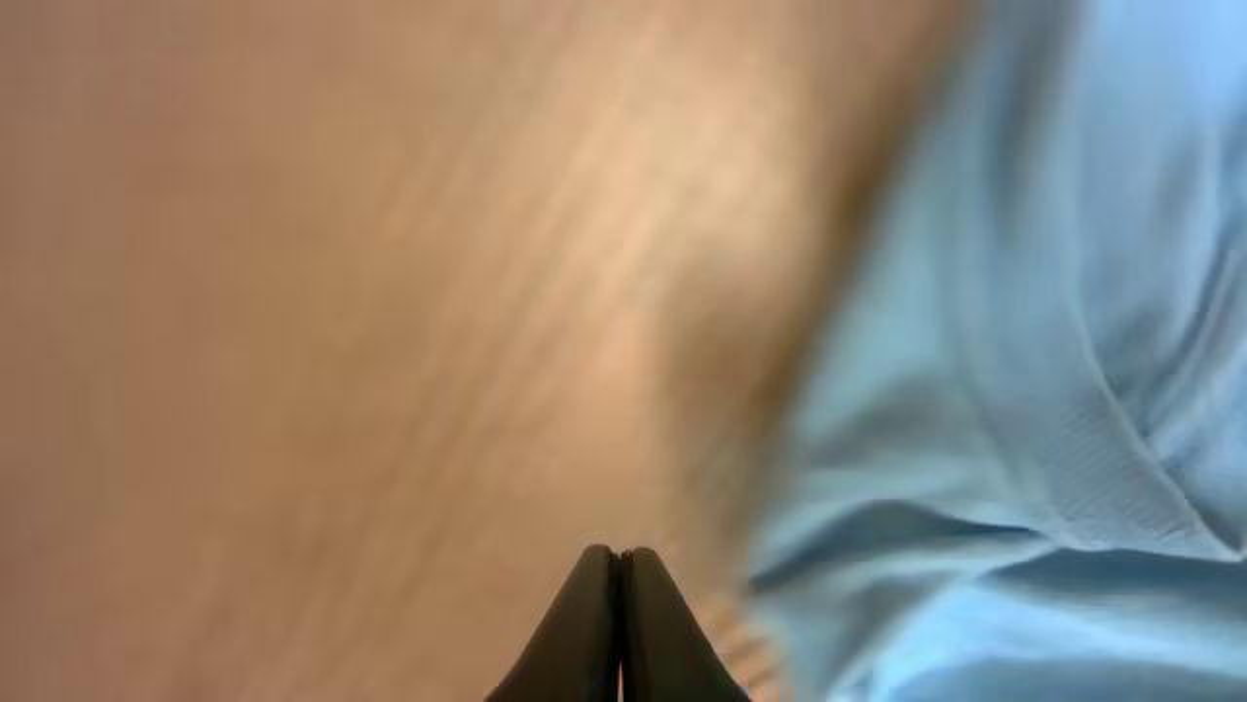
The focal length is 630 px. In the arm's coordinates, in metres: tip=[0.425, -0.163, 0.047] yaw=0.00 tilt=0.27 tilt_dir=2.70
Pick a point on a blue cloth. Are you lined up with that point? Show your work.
Blue cloth: pixel (1002, 529)
Where the gripper would land: (674, 432)
Gap right in the picture ≈ 0.070 m
Gap up in the picture ≈ -0.013 m
Picture right, in the arm's axes = (cos(yaw), sin(yaw)) = (cos(0.00), sin(0.00)) = (1.000, 0.000)
Picture up, in the arm's axes = (-sin(yaw), cos(yaw)) = (0.000, 1.000)
Move = gap right × picture right + gap up × picture up = 0.070 × (1.000, 0.000) + (-0.013) × (0.000, 1.000) = (0.070, -0.013) m
New position = tip + move = (0.425, -0.163) + (0.070, -0.013) = (0.495, -0.176) m
Distance to move = √(0.070² + (-0.013)²) = 0.071 m
Lined up (within 0.02 m)? 0.071 ≥ 0.02, so no
